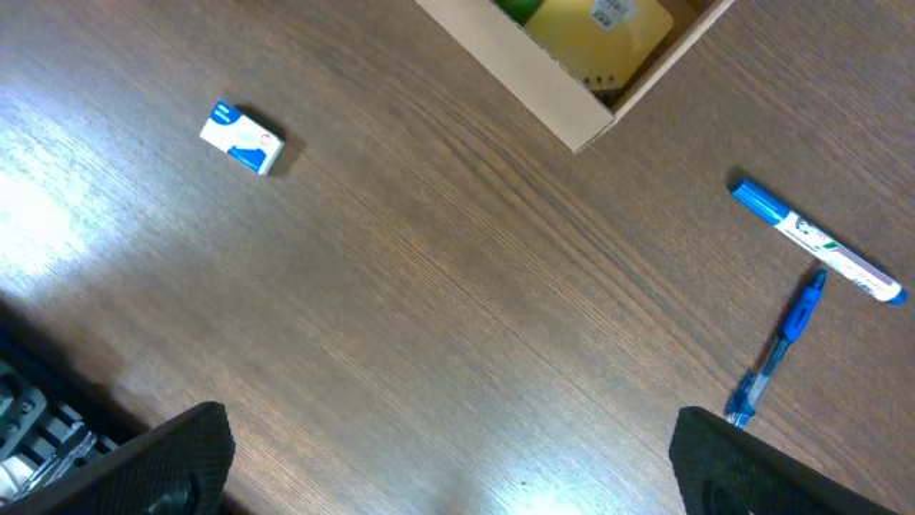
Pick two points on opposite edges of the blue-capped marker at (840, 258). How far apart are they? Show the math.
Physical size ≈ 13.9 cm
Endpoints: (736, 186), (903, 302)
Size in pixels = √((903 - 736)² + (302 - 186)²) = 203 px
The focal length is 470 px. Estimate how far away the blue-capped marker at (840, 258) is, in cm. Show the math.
Depth = focal length · physical size / size in pixels = 470 · 13.9 / 203 = 32.2 cm
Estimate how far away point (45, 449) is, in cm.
34.3
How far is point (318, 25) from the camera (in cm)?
34.0
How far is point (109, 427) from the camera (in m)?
0.357
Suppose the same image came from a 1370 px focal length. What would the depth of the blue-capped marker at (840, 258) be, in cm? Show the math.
Depth = focal length · physical size / size in pixels = 1370 · 13.9 / 203 = 93.8 cm
